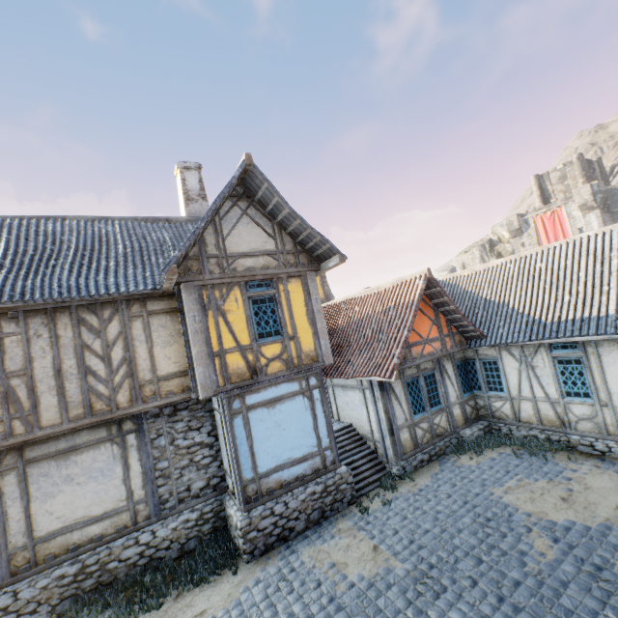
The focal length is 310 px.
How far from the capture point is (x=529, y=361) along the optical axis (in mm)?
10273

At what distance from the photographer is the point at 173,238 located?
10211mm

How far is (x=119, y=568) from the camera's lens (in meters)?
7.47

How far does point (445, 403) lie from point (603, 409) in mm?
4275

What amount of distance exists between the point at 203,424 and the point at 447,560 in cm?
676

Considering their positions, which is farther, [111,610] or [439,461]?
[439,461]

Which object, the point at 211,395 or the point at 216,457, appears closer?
the point at 211,395

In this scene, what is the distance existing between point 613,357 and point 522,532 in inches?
214

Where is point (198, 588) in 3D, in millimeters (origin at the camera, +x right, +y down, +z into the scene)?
(-2464, 6230, 6887)

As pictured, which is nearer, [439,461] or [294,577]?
[294,577]

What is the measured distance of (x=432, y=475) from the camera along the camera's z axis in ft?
31.4

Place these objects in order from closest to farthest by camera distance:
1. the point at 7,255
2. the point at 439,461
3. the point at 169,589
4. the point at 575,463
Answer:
the point at 169,589, the point at 7,255, the point at 575,463, the point at 439,461

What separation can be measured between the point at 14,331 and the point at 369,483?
10.2 meters

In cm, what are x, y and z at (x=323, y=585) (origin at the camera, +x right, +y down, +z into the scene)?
(28, 562, 628)

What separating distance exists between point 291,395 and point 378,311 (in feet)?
15.4

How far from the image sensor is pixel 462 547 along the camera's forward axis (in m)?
6.52

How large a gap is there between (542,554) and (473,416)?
633 cm

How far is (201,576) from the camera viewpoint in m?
7.02

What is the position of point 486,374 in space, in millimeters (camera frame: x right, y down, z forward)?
(6689, 2460, 11664)

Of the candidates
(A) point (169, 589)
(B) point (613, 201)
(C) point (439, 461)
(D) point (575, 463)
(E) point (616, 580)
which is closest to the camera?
(E) point (616, 580)

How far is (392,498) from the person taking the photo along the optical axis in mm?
8367

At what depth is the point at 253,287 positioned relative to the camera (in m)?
8.92

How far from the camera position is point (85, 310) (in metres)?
7.68
